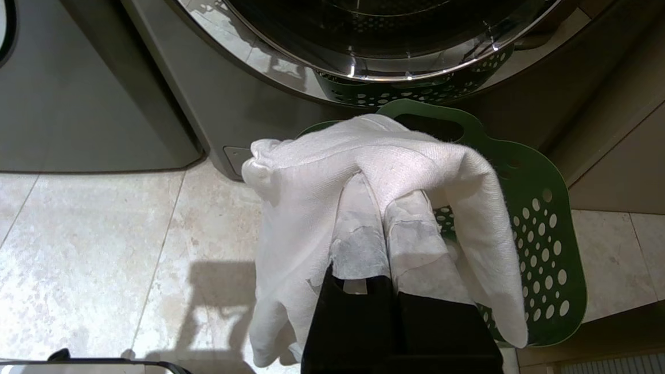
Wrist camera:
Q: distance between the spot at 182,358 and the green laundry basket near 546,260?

My estimate is 62.8 cm.

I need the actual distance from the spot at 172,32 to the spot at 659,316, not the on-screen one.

They're about 64.5 cm apart.

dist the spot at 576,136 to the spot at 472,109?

About 22.7 cm.

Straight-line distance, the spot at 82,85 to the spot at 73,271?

About 37.9 cm, straight-line.

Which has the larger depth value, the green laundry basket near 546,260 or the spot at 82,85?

That would be the spot at 82,85.

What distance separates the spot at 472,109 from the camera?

Roughly 54.7 cm.

